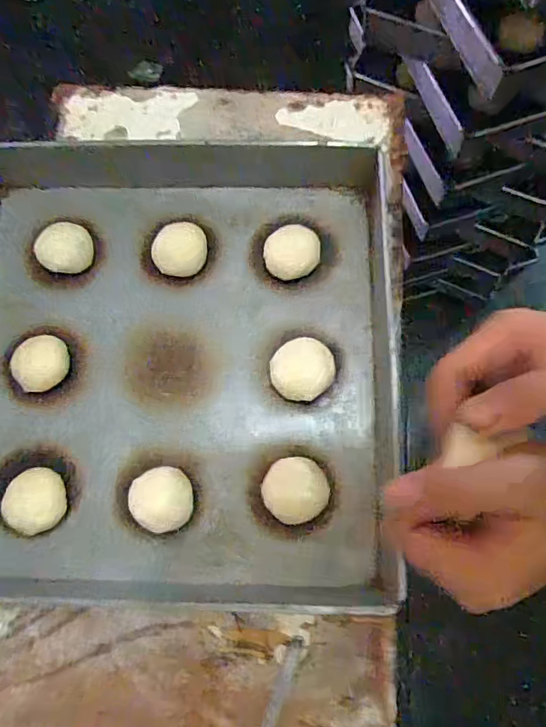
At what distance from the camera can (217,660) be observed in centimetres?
42.7

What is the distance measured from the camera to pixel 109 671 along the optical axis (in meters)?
0.43

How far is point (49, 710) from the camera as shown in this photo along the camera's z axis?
42.3 cm

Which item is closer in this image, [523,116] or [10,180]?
[10,180]

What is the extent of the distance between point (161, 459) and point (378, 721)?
280 mm

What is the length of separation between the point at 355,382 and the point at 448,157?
51.3 cm

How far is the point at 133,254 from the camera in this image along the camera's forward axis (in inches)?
20.63

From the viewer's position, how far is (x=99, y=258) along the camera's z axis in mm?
522

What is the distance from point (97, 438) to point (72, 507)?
6.4cm

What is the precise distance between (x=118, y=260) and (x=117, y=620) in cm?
33.8

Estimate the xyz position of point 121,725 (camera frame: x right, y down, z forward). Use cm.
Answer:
(-12.5, 29.8, 41.9)

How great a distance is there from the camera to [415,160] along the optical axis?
807 millimetres

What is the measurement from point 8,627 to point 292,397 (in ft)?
1.04

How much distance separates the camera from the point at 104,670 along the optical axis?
430 mm

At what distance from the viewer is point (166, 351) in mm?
489

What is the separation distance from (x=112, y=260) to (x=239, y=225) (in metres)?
0.14

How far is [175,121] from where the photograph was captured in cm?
56.8

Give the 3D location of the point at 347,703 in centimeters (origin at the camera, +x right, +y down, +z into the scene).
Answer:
(6.1, 27.8, 41.6)

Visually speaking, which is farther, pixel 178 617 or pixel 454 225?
pixel 454 225

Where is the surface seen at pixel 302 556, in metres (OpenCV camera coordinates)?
(0.025, 0.165, 0.435)

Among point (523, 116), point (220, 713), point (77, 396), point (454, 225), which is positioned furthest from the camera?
point (454, 225)

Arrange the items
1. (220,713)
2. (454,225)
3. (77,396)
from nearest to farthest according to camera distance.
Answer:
(220,713), (77,396), (454,225)

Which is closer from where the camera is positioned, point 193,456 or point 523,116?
point 193,456
